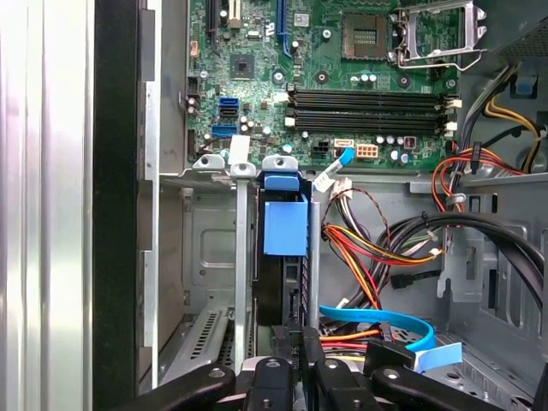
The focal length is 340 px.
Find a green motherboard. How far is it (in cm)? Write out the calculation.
Pixel: (244, 57)
Edges: (188, 80), (457, 86)
Apparent span = sqrt((457 - 188)^2 + (86 - 80)^2) = 269 px
Actual span: about 24.5 cm
Depth = focal length * actual span / apparent span = 340 * 24.5 / 269 = 31.0 cm
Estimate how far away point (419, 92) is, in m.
0.311
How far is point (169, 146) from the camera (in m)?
0.262
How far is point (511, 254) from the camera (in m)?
0.224
